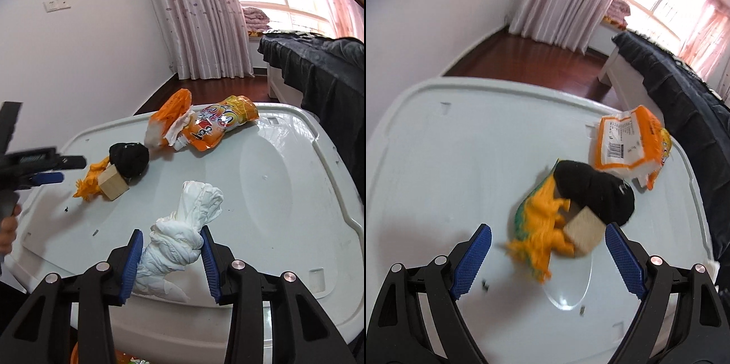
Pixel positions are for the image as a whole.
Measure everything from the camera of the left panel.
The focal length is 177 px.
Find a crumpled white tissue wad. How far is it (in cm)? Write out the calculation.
Location: (186, 229)
Opposite edges: (150, 231), (201, 249)
Apparent size = sqrt((201 - 150)^2 + (249 - 231)^2) = 54 px
Actual size: about 3.3 cm
Distance = focal length * actual size / apparent size = 177 * 3.3 / 54 = 10.8 cm
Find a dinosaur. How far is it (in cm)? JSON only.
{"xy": [88, 183], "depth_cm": 25.8}
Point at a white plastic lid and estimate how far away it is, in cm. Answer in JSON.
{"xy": [284, 192], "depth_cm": 18.8}
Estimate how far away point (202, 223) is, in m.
0.110
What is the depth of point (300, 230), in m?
0.152
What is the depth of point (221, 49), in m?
1.262
